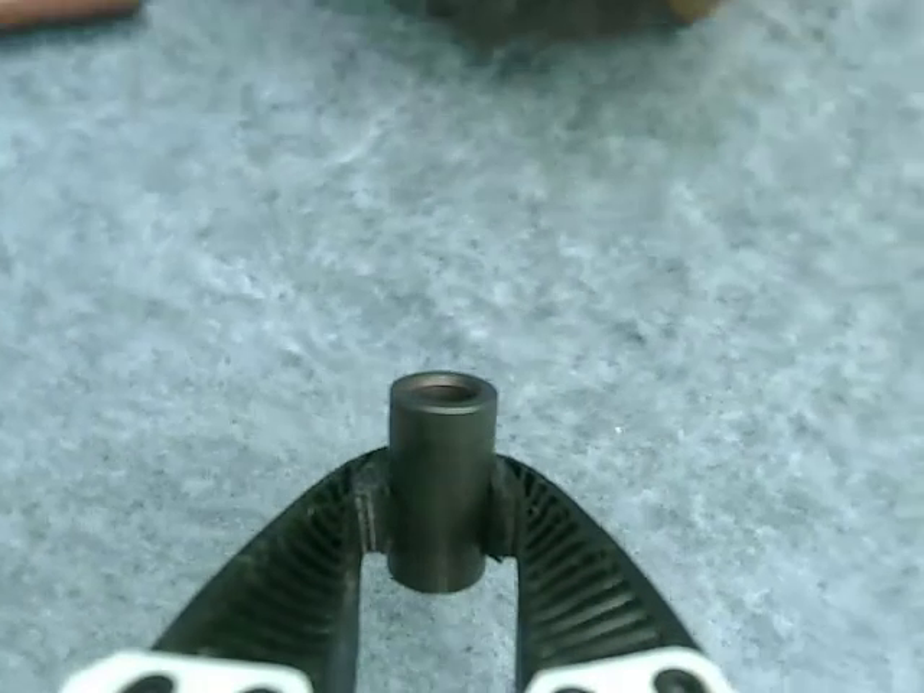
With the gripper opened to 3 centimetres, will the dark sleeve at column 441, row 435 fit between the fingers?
Yes
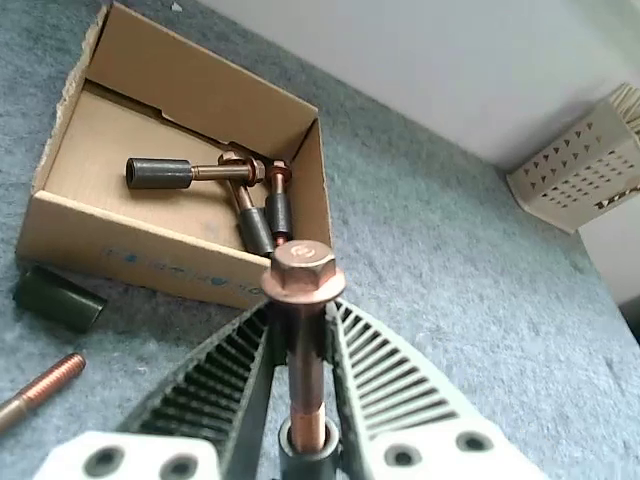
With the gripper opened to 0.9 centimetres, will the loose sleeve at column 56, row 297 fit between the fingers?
No
